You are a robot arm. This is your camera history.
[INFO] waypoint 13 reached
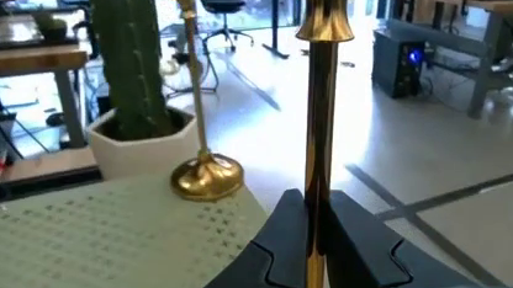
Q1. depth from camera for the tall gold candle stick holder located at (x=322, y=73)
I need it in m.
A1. The depth is 0.08 meters.

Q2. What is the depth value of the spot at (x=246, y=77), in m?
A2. That's 3.93 meters.

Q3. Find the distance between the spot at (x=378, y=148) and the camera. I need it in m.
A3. About 2.56 meters.

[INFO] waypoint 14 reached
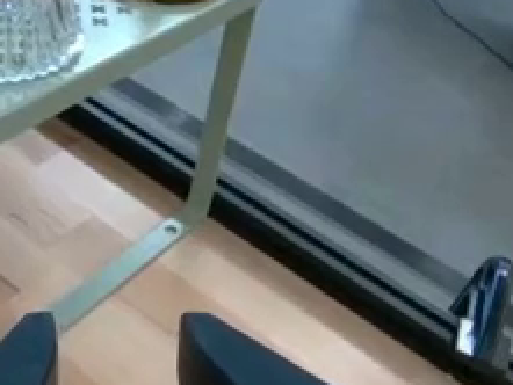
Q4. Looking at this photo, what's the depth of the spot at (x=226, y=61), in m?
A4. It's roughly 0.40 meters from the lens.

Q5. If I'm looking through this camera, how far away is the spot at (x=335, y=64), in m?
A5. It's roughly 2.43 meters from the lens.

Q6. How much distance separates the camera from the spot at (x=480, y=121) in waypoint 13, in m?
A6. Around 2.88 meters.

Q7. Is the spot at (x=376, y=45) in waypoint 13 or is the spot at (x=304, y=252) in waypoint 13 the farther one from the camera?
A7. I'd go with the spot at (x=376, y=45) in waypoint 13.

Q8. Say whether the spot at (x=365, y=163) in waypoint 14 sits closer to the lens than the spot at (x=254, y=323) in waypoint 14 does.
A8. no

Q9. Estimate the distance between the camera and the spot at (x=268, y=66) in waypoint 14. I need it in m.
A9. Somewhere near 2.33 meters.

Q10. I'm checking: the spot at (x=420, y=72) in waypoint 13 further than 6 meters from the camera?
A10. no

